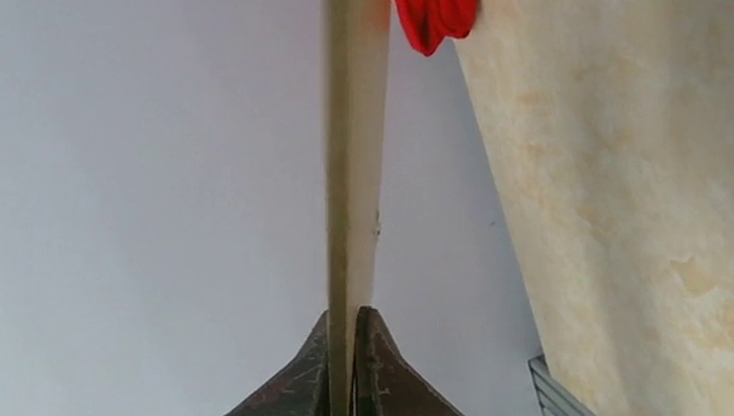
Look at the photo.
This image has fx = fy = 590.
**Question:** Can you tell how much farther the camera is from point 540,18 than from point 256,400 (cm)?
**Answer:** Close to 39.2 cm.

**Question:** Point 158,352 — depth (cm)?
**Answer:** 73.1 cm from the camera.

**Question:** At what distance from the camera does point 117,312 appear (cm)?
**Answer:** It's 71.3 cm away.

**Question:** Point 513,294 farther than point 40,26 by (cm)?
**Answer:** Estimated 15.6 cm.

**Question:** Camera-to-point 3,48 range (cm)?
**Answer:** Somewhere near 64.5 cm.

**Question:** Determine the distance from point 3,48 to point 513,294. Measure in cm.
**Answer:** I get 68.6 cm.

